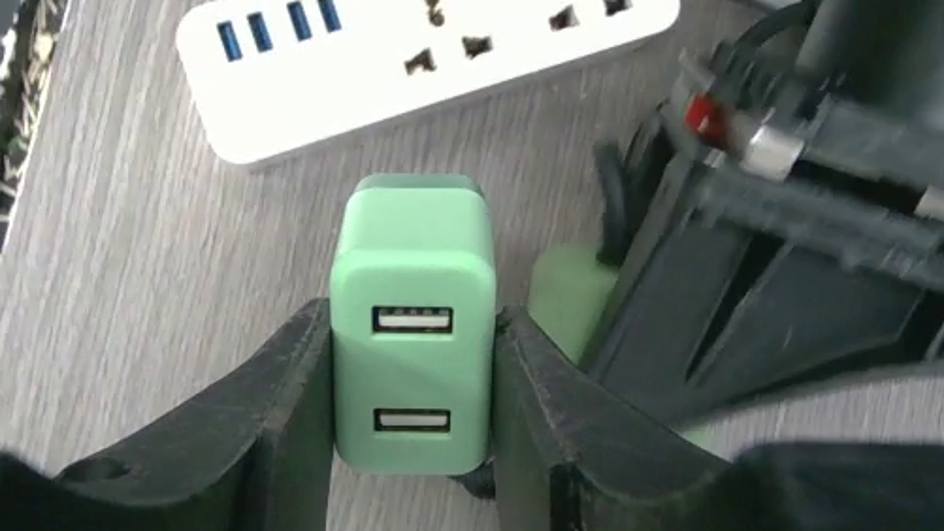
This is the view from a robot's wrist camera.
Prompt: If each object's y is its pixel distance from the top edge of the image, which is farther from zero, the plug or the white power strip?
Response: the plug

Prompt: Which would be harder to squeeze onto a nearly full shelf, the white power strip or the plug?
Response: the white power strip

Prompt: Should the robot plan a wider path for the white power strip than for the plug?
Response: yes

